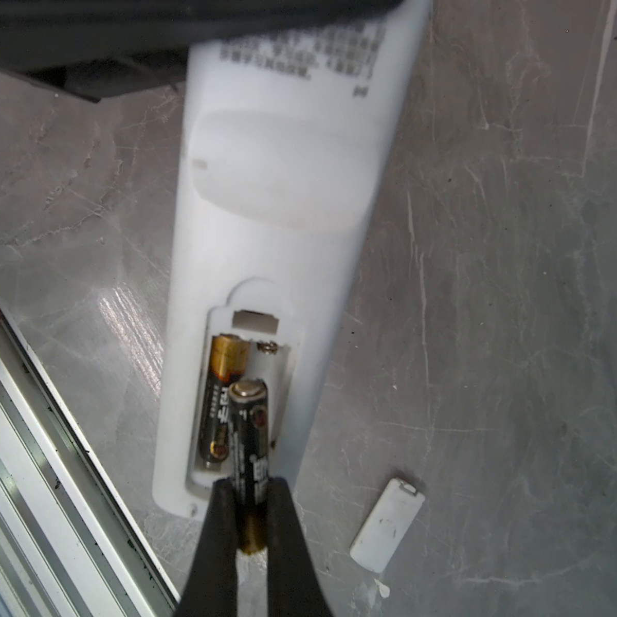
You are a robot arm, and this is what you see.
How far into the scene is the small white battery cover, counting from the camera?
about 23 cm
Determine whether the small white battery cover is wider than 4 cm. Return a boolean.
false
